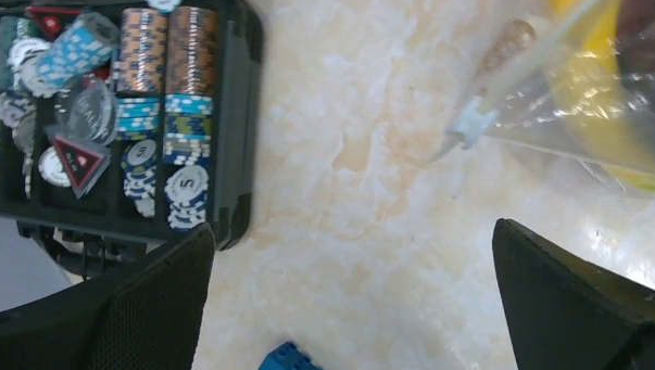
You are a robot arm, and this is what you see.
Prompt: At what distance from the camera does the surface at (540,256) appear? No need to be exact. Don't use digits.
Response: eleven centimetres

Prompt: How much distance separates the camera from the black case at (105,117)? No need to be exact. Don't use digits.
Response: forty-one centimetres

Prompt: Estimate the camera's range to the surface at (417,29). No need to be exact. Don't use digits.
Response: thirty-five centimetres

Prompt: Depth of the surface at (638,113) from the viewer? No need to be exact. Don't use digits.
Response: nineteen centimetres

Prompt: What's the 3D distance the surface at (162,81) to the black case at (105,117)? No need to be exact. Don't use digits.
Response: six centimetres

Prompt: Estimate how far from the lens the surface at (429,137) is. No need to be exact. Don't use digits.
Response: thirty-five centimetres

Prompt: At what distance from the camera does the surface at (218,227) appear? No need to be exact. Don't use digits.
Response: thirty-seven centimetres

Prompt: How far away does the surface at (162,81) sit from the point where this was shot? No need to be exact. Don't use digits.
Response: thirty-nine centimetres

